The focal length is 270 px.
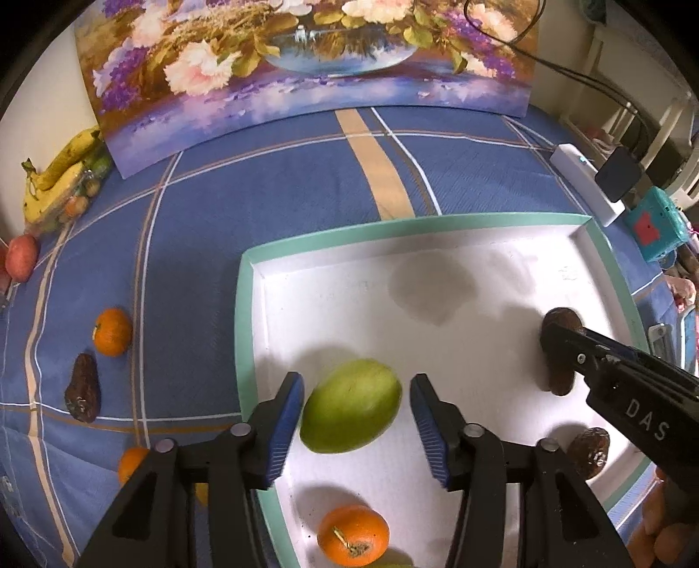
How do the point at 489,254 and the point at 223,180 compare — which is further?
the point at 223,180

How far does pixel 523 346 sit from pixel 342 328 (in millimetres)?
120

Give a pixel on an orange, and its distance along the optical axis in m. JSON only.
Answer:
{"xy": [352, 535], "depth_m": 0.088}

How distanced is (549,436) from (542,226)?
0.159 m

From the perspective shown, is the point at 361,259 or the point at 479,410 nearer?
the point at 479,410

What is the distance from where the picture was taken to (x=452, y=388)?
0.142 m

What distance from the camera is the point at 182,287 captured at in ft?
0.540

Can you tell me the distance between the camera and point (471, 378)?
144mm

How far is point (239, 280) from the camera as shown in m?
0.135

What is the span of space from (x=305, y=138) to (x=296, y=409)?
243 mm

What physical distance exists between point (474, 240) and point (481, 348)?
0.078m

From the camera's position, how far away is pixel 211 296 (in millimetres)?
162

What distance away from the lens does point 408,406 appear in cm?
13.9

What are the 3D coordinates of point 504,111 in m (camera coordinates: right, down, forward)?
(0.222, -0.287, 0.268)

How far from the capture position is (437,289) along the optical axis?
164 mm

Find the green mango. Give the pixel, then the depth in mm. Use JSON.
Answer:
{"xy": [352, 406], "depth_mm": 102}

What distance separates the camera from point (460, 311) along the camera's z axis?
0.159 metres

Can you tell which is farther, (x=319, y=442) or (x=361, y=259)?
(x=361, y=259)

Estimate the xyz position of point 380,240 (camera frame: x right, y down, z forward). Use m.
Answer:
(0.017, -0.041, 0.160)
